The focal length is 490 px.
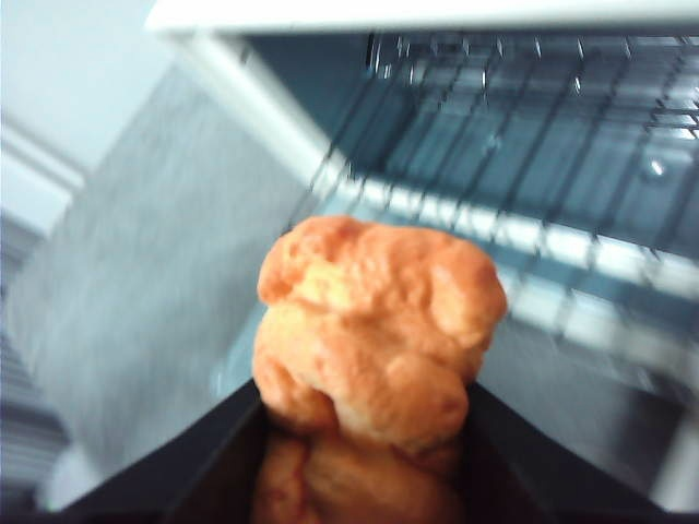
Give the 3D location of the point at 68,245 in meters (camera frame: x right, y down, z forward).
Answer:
(-0.395, -0.021, 0.676)

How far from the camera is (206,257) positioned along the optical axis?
0.498 m

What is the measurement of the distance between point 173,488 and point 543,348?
253mm

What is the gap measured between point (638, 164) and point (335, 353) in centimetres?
27.5

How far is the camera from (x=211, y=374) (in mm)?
416

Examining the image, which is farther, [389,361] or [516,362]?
[516,362]

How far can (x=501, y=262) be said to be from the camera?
32.1 centimetres

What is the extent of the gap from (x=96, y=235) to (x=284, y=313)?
64.2 cm

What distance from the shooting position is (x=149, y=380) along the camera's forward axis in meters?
0.454

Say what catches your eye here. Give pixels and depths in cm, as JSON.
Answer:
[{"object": "rack", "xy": [568, 163], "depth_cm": 31.5}, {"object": "bread", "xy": [378, 340], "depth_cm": 8.8}]

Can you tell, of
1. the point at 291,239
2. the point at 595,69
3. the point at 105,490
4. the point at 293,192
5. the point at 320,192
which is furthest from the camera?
the point at 293,192

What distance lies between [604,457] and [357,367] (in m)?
0.219

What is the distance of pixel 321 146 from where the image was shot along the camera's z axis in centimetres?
34.1

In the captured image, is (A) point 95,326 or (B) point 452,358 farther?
(A) point 95,326

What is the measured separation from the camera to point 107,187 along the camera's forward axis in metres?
0.697

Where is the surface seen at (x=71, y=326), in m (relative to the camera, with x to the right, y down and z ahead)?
(-0.329, 0.076, 0.568)

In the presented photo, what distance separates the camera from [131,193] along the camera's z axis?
649mm

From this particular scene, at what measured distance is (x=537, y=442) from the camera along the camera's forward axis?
8.4cm
